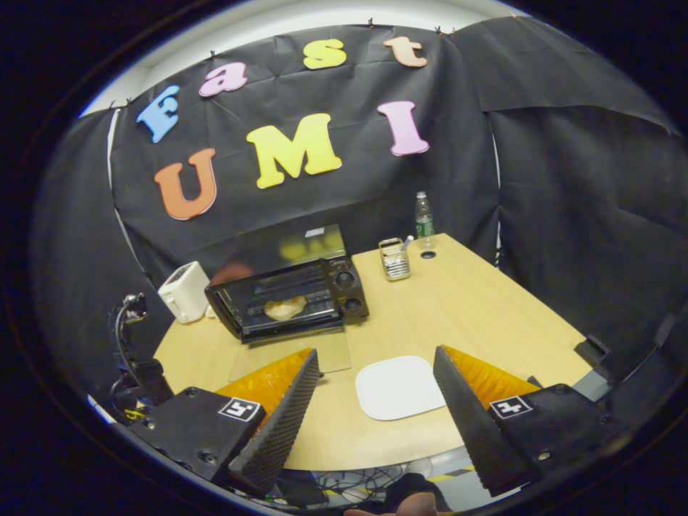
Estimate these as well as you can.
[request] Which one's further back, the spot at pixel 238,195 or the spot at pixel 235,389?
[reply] spot at pixel 238,195
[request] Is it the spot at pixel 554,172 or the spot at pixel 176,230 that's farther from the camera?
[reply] spot at pixel 176,230
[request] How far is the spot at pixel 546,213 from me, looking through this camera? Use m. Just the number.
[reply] 0.695
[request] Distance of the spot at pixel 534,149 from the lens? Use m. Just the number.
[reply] 0.615
